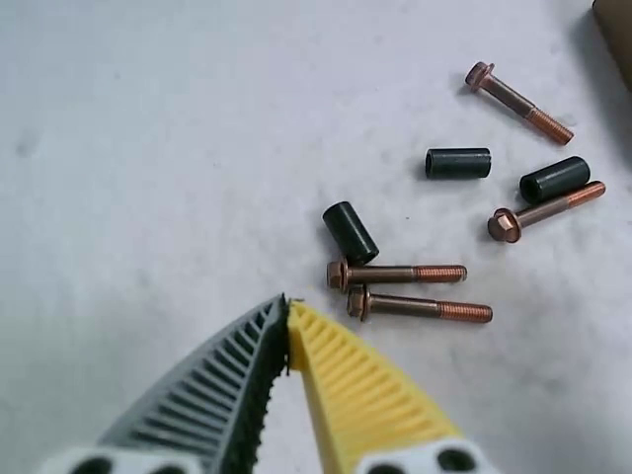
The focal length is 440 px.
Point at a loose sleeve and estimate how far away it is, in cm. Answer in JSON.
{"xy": [350, 231], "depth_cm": 23.4}
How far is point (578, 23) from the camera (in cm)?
30.6
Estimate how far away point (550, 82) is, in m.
0.286
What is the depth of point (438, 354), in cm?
22.3
